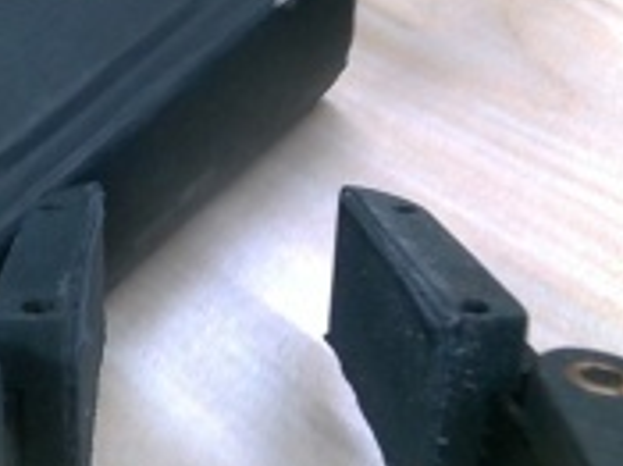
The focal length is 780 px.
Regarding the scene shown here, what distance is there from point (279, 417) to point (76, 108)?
6.4 centimetres

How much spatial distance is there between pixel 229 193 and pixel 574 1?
0.08 m

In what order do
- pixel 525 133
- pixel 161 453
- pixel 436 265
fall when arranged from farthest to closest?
pixel 525 133
pixel 161 453
pixel 436 265

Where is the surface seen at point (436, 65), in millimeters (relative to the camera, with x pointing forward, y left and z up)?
(161, -24, 34)

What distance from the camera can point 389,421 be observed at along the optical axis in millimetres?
89

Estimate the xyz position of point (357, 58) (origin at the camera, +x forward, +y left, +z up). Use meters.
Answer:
(0.160, -0.009, 0.035)

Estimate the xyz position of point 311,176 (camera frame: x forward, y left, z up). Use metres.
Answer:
(0.147, 0.001, 0.011)

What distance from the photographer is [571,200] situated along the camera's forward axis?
151 mm

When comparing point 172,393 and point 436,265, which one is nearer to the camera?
point 436,265

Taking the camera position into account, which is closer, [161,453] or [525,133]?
[161,453]

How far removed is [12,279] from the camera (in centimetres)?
6.8

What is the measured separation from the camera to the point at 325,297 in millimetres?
138

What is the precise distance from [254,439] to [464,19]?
0.315 ft

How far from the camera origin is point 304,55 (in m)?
0.12

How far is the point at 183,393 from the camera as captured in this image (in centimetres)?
12.7

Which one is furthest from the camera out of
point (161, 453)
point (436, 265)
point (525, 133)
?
point (525, 133)

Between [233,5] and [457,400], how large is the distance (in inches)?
2.12

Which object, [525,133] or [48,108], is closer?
[48,108]

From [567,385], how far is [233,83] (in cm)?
5.3

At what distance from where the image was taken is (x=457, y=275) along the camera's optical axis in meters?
0.08

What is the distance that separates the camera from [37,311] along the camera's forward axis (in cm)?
6.5

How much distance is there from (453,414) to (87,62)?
0.06 metres

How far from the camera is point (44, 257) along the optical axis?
72 millimetres
